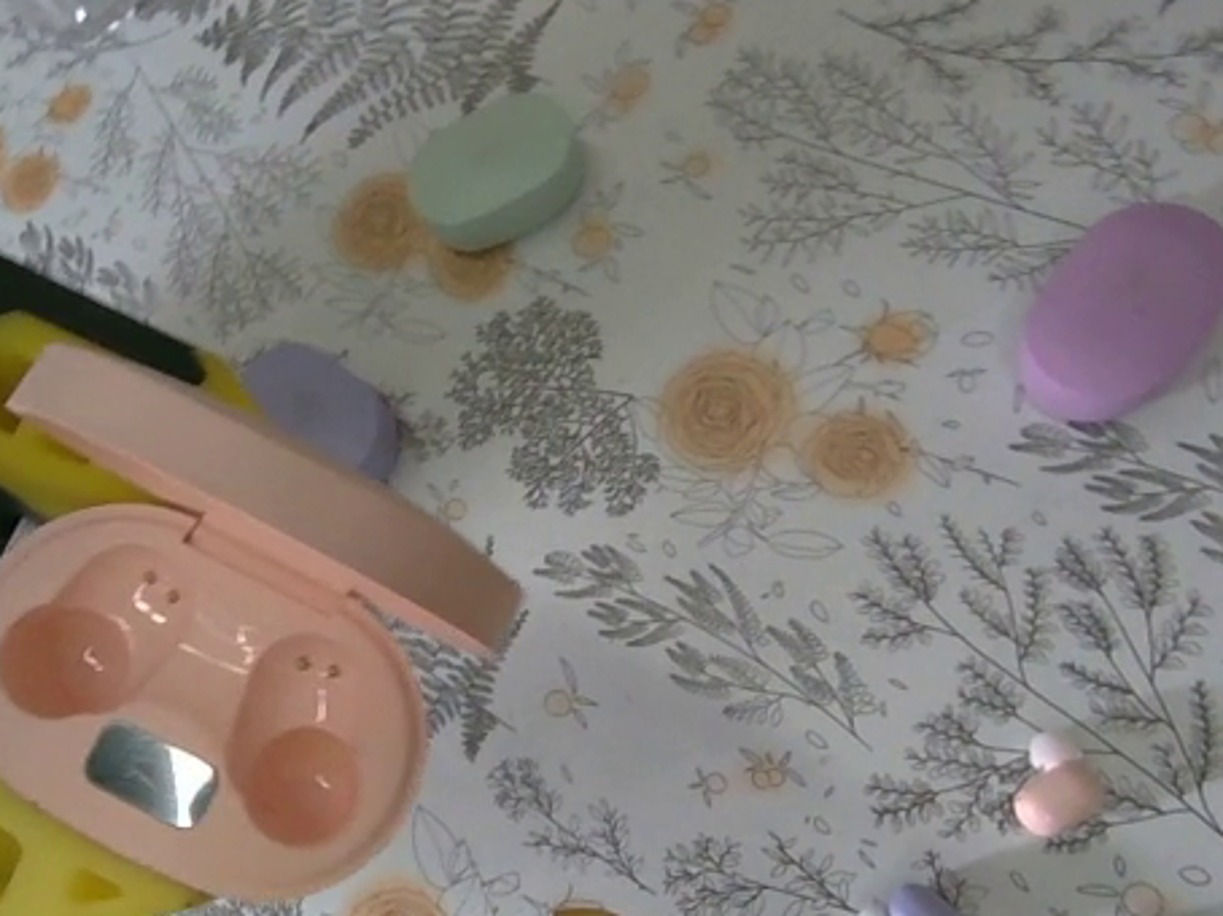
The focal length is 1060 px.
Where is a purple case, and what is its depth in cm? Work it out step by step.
Location: (1135, 297)
Endpoints: (1066, 259), (1185, 368)
Span in the image = sqrt((1185 - 1066)**2 + (368 - 259)**2) = 161 px
Real span ~ 4.1 cm
Distance from the camera = focal length * real span / span in the image = 1060 * 4.1 / 161 = 27.0 cm
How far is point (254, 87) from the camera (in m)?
0.42
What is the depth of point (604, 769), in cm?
31.4
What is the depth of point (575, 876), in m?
0.31
